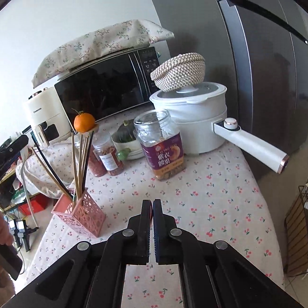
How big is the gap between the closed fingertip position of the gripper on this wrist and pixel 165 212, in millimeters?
195

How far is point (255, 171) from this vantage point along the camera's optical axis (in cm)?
56.3

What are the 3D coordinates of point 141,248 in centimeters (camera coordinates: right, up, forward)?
(-0.7, -5.0, 6.5)

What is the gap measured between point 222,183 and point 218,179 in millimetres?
17

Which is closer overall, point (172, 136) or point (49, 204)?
point (172, 136)

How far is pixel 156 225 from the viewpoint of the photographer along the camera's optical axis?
84 mm

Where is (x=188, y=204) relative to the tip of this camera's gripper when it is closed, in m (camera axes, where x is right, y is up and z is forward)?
(0.076, -0.063, 0.175)

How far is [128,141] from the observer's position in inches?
18.28

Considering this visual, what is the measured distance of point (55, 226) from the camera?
1.052 ft

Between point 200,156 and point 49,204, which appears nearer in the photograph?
point 200,156

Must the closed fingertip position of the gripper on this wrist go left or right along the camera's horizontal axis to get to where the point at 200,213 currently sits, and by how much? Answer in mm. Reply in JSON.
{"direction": "right", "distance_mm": 98}

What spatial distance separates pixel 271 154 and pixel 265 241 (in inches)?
6.47

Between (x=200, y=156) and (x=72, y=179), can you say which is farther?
(x=72, y=179)

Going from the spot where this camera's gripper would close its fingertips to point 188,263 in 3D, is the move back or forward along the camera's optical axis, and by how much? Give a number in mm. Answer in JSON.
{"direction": "back", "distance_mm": 76}

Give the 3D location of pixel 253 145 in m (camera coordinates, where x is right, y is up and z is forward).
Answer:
(0.204, 0.021, 0.249)

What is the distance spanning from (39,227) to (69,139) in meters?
0.695

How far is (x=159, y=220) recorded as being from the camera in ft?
0.294

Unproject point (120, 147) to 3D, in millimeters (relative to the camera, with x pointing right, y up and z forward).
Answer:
(-106, 20, 452)

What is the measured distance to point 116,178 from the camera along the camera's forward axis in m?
0.437

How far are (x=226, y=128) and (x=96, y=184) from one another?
406 millimetres

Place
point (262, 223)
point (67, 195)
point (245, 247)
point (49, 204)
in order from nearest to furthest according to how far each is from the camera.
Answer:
point (245, 247) < point (262, 223) < point (67, 195) < point (49, 204)

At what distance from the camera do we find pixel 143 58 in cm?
50.3

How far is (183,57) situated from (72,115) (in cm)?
48.7

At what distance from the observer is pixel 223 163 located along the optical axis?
0.368m

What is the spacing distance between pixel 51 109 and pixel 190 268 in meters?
0.765

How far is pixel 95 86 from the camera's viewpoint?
20.32 inches

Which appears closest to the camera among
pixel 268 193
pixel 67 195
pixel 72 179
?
pixel 67 195
